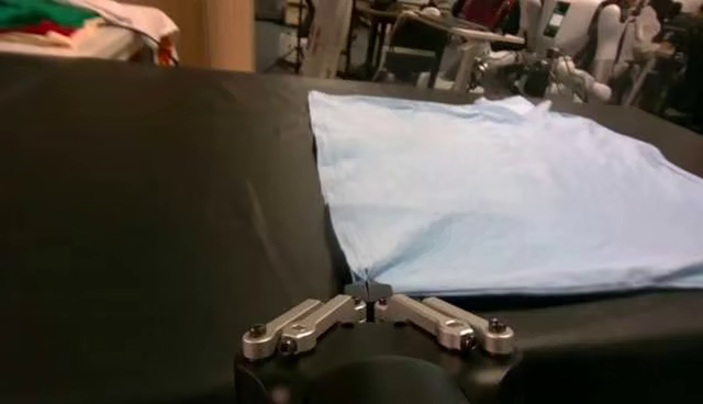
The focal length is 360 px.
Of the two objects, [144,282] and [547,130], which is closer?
[144,282]

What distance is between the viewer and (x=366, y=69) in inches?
91.97

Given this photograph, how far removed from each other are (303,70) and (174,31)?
2.16 m

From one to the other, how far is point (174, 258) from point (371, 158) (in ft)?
0.76

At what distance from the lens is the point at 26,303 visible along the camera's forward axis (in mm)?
217

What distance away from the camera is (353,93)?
61.6 cm

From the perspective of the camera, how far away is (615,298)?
288 mm

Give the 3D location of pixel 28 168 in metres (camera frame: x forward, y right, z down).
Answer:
(0.325, -0.295, -0.031)

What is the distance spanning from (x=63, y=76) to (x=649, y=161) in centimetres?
86.9

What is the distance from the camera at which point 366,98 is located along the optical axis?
58.9 cm

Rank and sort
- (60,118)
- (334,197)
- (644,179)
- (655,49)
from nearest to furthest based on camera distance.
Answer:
(334,197) < (60,118) < (644,179) < (655,49)

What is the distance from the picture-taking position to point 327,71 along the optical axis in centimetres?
254.6

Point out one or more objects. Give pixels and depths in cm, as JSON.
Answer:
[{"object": "shirt", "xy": [516, 187], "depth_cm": 40.3}]

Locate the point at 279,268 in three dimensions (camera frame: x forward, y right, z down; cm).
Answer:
(26.9, -5.4, 4.9)

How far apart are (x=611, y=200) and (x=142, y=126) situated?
557mm

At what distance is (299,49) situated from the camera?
3353 mm

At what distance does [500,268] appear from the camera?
0.28m

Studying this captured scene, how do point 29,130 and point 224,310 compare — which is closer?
point 224,310
